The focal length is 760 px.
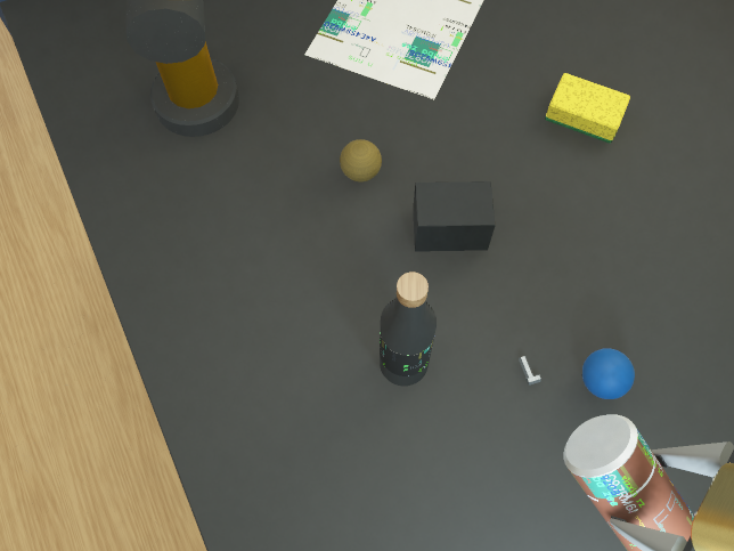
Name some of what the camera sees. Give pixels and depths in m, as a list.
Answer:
- box (453, 216): 0.933 m
- bottle (407, 332): 0.773 m
- ball (608, 373): 0.862 m

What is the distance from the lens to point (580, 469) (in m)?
0.62

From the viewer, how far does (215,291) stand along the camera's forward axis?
3.185ft

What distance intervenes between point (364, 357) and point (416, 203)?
20.2 centimetres

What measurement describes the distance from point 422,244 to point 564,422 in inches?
10.98

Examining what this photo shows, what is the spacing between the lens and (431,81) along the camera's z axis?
1.11m

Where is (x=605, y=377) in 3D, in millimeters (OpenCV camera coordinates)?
(272, 116, 863)

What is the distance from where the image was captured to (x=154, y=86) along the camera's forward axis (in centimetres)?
106.5

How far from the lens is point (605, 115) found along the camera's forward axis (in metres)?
1.04

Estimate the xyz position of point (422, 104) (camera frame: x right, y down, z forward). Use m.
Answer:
(0.080, -0.248, 1.091)

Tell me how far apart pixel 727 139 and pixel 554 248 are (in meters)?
0.31

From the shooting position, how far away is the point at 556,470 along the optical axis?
874mm

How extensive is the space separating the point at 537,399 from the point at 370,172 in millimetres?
360

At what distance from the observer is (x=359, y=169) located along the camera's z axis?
994 millimetres

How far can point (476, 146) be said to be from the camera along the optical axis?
1060 mm
